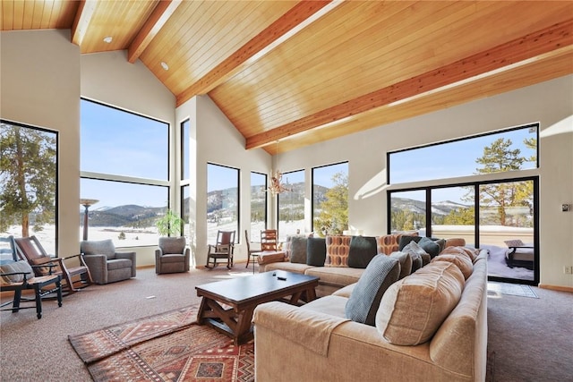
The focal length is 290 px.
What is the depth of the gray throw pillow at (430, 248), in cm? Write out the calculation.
Opposite edges: (421, 237), (437, 255)
Physical size ≈ 26.7 cm
Size in pixels = √((437 − 421)² + (255 − 237)²) = 24 px
Depth = focal length × physical size / size in pixels = 290 × 26.7 / 24 = 322.6 cm
